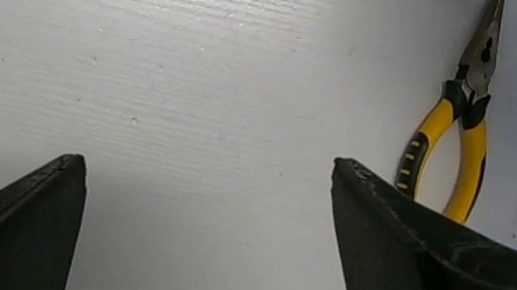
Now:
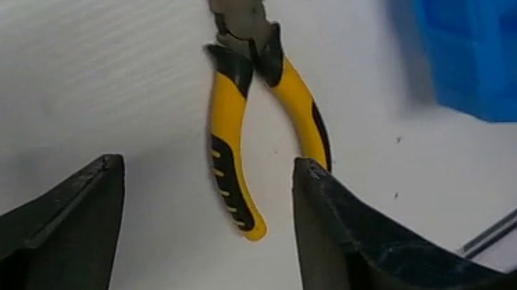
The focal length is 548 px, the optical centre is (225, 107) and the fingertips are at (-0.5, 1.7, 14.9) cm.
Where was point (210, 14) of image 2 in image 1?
[457, 66]
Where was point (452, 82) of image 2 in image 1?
out of view
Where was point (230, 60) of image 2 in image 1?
[457, 93]
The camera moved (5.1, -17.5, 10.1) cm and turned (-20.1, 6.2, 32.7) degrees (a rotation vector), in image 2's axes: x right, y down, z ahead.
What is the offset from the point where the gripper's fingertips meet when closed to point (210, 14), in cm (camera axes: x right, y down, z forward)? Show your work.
Match in image 1: (457, 66)
Lens distortion: small
Corrected for the turn = (457, 66) rotated by (20.1, -6.2, -32.7) degrees = (297, -245)
Shift in y = -245 - 14 = -259 px
Pixels from centre = -245 - 107 = -352 px
Depth = (focal length × move down - pixels from centre × move ahead) / shift = (548 × (-17.5) - (-352) × 10.1) / (-259) = (-9590 - (-3555.2)) / (-259) = -6034.8 / (-259) = 23.3 cm
Right of the camera = (x - centre x) × depth / focal length = (210 - 225) × 23.3 / 548 = -0.6 cm
Down from the camera = (y - centre y) × depth / focal length = (14 - 107) × 23.3 / 548 = -4.0 cm
Offset = (right, down, depth) - fingertips = (-0.6, -4.0, 23.3) - (-0.5, 1.7, 14.9) = (-0.1, -5.7, 8.4) cm
Would closing now pinch that exact spot? no
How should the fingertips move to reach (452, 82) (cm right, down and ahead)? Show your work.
Match in image 1: out of view, so can't triangulate
Depth by eye ≈ 25.4 cm
Right of the camera = (x - centre x) × depth / focal length = (452 - 225) × 25.4 / 548 = 10.5 cm
Down from the camera = (y - centre y) × depth / focal length = (82 - 107) × 25.4 / 548 = -1.2 cm
Offset = (right, down, depth) - fingertips = (10.5, -1.2, 25.4) - (-0.5, 1.7, 14.9) = (11.0, -2.9, 10.5) cm
Would closing now pinch that exact spot? no
